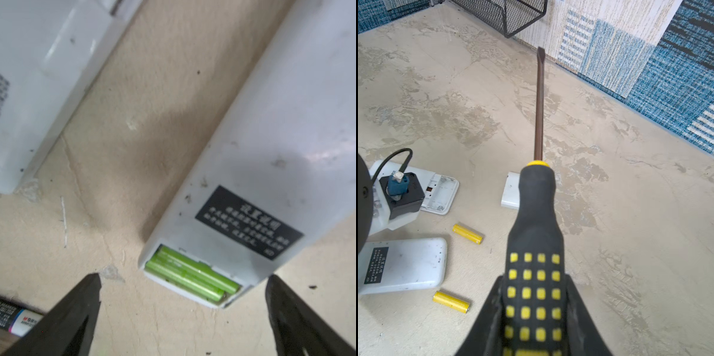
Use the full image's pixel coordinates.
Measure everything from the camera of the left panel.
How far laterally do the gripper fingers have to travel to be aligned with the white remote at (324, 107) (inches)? right 1.6 in
